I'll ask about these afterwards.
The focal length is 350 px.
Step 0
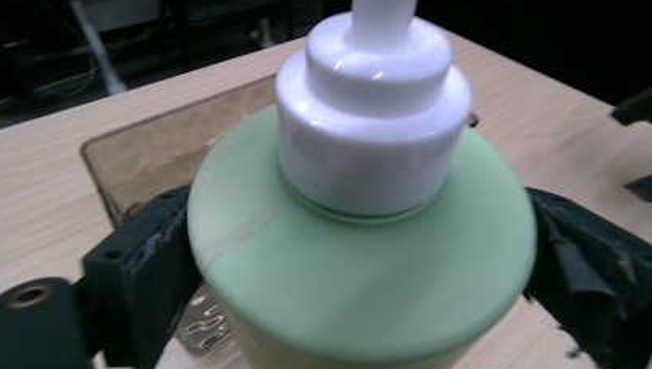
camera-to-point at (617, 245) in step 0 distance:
66 millimetres.
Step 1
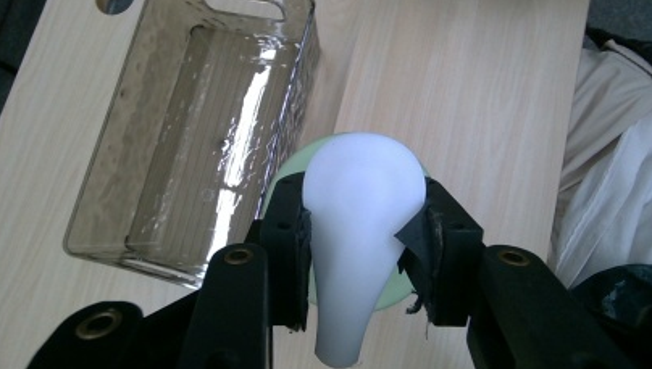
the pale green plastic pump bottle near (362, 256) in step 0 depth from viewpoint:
61 millimetres.
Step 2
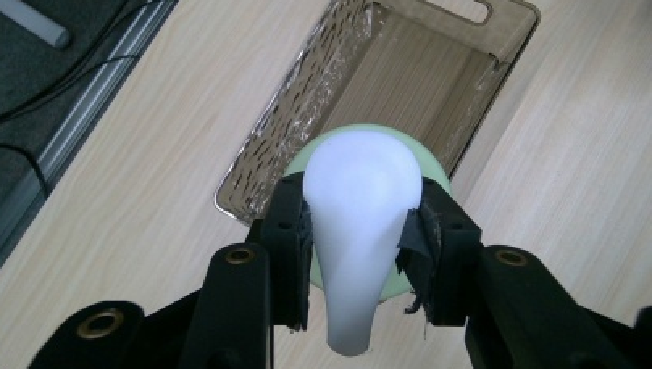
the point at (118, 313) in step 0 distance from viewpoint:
63 millimetres.
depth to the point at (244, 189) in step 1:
358 millimetres.
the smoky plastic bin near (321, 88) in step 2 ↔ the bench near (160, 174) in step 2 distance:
194 millimetres.
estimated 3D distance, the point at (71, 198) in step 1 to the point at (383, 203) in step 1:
405 millimetres.
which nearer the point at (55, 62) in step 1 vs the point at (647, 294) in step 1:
The point at (647, 294) in step 1.
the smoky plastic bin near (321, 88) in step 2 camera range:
361 millimetres.
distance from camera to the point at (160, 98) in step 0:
422 millimetres.
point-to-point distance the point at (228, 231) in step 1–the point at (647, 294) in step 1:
373 millimetres.
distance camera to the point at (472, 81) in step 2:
347 millimetres.
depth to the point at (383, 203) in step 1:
90 millimetres.
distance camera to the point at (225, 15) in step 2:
388 millimetres.
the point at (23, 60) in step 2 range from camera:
1158 millimetres.
